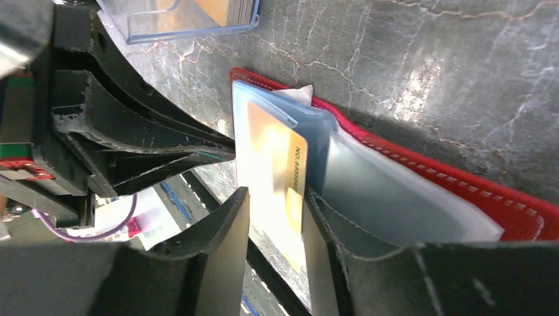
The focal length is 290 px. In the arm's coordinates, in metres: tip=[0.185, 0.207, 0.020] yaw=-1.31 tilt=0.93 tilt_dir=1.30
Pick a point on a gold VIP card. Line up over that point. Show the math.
Gold VIP card: pixel (272, 156)
Going straight down, the gripper lands at: (277, 191)
Error right in the image ≈ -0.002 m
Error up in the image ≈ 0.020 m
Image right, in the arm's axes = (cos(yaw), sin(yaw)) = (cos(-1.31), sin(-1.31)) = (0.258, -0.966)
Image up, in the arm's axes = (-sin(yaw), cos(yaw)) = (0.966, 0.258)
Move = error right × image right + error up × image up = -0.002 × (0.258, -0.966) + 0.020 × (0.966, 0.258) = (0.019, 0.007) m
Target = tip + move = (0.185, 0.207) + (0.019, 0.007) = (0.204, 0.214) m
Distance to move = √(0.019² + 0.007²) = 0.02025 m
Lined up before moving (within 0.02 m)? 0.02025 ≥ 0.02, so no
